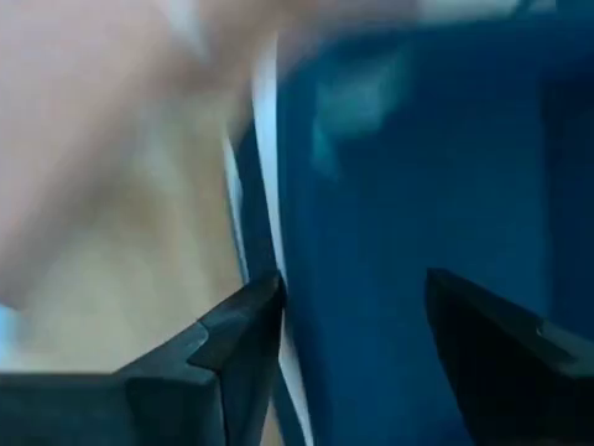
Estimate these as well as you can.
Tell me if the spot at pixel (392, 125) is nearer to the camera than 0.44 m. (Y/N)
Y.
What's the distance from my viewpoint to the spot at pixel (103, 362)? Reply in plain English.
I'd estimate 0.198 m.
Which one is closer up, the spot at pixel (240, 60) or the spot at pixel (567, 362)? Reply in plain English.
The spot at pixel (567, 362) is closest.
